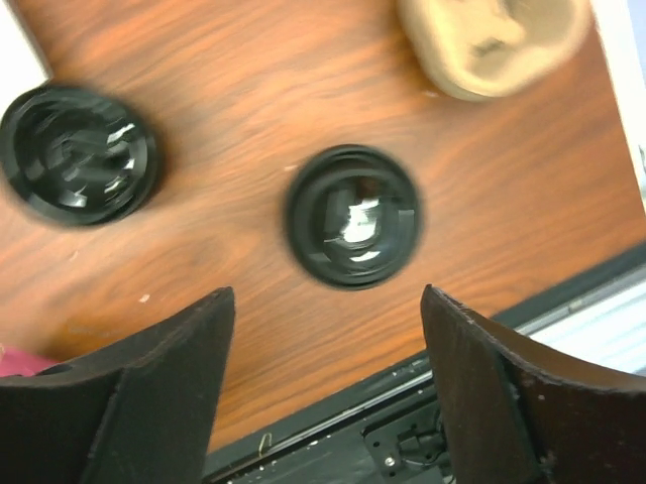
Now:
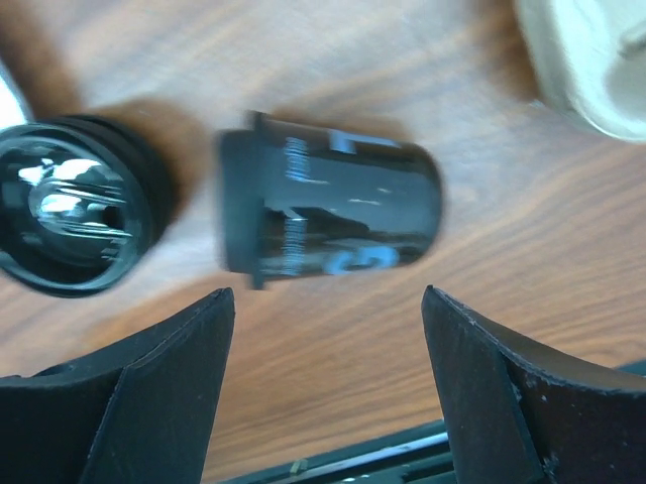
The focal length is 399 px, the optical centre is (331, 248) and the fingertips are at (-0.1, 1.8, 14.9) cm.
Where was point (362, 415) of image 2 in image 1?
[323, 369]
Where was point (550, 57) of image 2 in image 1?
[426, 43]
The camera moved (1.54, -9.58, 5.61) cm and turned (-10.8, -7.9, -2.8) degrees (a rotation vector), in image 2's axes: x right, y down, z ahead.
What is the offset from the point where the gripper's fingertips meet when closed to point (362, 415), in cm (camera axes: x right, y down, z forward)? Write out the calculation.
In image 1: (323, 369)
Lens distortion: small
Corrected for the turn = (323, 369) rotated by (10.8, 7.9, 2.8) degrees = (374, 292)
Parallax in y = 292 - 415 = -123 px
Pixels from centre = 292 - 248 = 44 px
Depth = (focal length * move down - pixels from centre * move ahead) / parallax = (399 * (-9.58) - 44 * 5.61) / (-123) = (-3822.42 - 246.84) / (-123) = -4069.26 / (-123) = 33.1 cm
Right of the camera ~ 2.7 cm
Down from the camera ~ 14.0 cm
Offset = (right, down, depth) - fingertips = (2.7, 14.0, 33.1) - (-0.1, 1.8, 14.9) = (2.8, 12.2, 18.2) cm
Between the fingers? no
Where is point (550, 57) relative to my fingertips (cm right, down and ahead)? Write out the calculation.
In image 1: (426, 43)
Lens distortion: small
Corrected for the turn = (426, 43) rotated by (10.8, 7.9, 2.8) degrees = (518, -70)
Parallax in y = -70 - 57 = -127 px
Pixels from centre = -70 - 248 = -318 px
Depth = (focal length * move down - pixels from centre * move ahead) / parallax = (399 * (-9.58) - (-318) * 5.61) / (-127) = (-3822.42 - (-1783.98)) / (-127) = -2038.44 / (-127) = 16.1 cm
Right of the camera ~ 9.0 cm
Down from the camera ~ -7.8 cm
Offset = (right, down, depth) - fingertips = (9.0, -7.8, 16.1) - (-0.1, 1.8, 14.9) = (9.1, -9.6, 1.2) cm
Between the fingers? no
